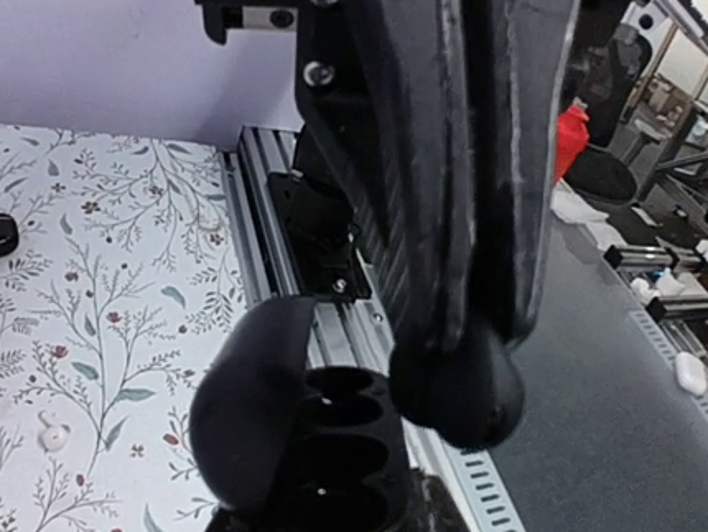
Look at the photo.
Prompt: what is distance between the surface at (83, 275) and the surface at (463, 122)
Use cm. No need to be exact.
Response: 44 cm

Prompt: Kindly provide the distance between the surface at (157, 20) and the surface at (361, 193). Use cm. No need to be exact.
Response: 60 cm

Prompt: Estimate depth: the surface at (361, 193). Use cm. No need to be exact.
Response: 9 cm

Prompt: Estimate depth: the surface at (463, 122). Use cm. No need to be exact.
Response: 7 cm

